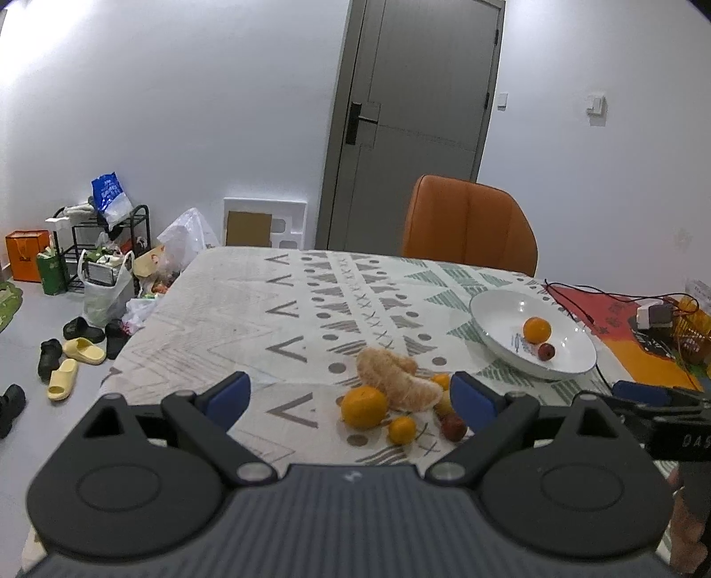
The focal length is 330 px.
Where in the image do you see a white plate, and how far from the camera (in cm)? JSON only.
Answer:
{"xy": [493, 311], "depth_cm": 46.8}

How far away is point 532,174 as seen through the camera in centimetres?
131.0

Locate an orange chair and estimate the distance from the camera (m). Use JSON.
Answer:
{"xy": [468, 226], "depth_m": 0.930}

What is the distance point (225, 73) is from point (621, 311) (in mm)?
1934

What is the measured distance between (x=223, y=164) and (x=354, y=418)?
1685mm

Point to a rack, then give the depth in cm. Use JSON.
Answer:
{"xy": [76, 249], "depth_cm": 150.7}

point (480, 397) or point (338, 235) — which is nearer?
point (480, 397)

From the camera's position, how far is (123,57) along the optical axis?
1.128 m

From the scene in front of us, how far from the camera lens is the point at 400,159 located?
1702mm

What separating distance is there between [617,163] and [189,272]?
4.319 ft

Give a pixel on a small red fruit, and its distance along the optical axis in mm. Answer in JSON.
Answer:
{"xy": [547, 351], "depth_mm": 389}

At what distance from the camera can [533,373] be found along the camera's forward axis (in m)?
0.348

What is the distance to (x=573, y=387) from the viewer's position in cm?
35.8

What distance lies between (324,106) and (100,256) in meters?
1.409

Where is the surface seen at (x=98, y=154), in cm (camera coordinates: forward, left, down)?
(137.1, 148.0, -82.7)

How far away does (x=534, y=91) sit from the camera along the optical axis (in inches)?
47.12

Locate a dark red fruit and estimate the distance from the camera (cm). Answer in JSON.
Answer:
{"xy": [453, 428], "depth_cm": 26.8}

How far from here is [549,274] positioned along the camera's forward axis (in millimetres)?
1236

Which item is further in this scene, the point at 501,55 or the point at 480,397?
the point at 501,55

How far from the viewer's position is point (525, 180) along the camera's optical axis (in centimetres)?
136.4

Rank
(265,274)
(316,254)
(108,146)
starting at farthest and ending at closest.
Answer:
1. (108,146)
2. (316,254)
3. (265,274)

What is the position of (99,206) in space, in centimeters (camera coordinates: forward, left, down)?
(132.1, 133.1, -47.6)
